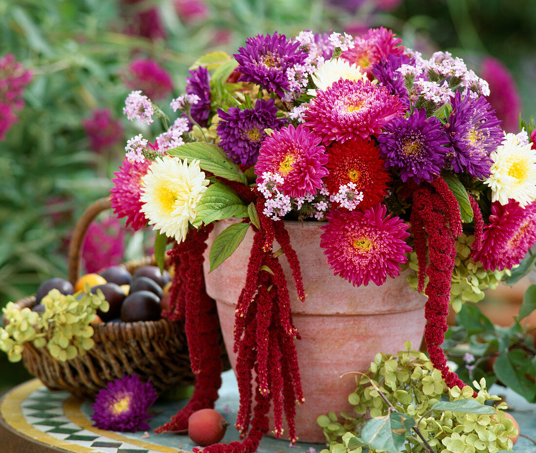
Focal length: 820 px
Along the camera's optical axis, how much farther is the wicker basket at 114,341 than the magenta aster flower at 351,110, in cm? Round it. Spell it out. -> Seventeen centimetres.
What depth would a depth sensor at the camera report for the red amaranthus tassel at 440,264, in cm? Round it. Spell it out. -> Seventy-six centimetres.
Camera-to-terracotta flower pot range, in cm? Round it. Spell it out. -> Eighty-three centimetres.
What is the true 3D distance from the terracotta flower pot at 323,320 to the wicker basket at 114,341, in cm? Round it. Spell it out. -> Twenty-five centimetres.
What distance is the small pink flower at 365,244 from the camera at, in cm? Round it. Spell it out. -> Seventy-five centimetres.
